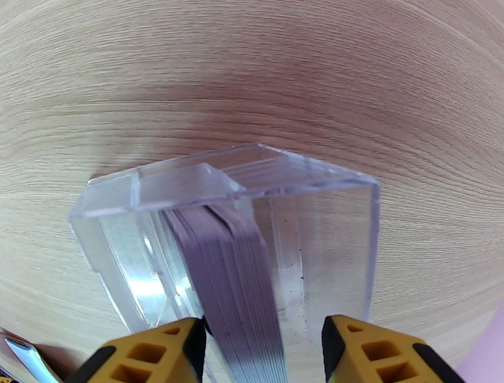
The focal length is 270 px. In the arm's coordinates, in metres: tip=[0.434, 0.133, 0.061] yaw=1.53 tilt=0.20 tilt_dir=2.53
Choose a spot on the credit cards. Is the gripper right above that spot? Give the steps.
Credit cards: pixel (239, 276)
Where the gripper would land: (267, 329)
Error right in the image ≈ -0.009 m
Error up in the image ≈ 0.029 m
Image right, in the arm's axes = (cos(yaw), sin(yaw)) = (cos(1.53), sin(1.53)) = (0.041, 0.999)
Image up, in the arm's axes = (-sin(yaw), cos(yaw)) = (-0.999, 0.041)
Move = error right × image right + error up × image up = -0.009 × (0.041, 0.999) + 0.029 × (-0.999, 0.041) = (-0.029, -0.008) m
New position = tip + move = (0.434, 0.133) + (-0.029, -0.008) = (0.405, 0.125) m
Distance to move = √((-0.029)² + (-0.008)²) = 0.030 m
Lined up (within 0.02 m)? 0.030 ≥ 0.02, so no
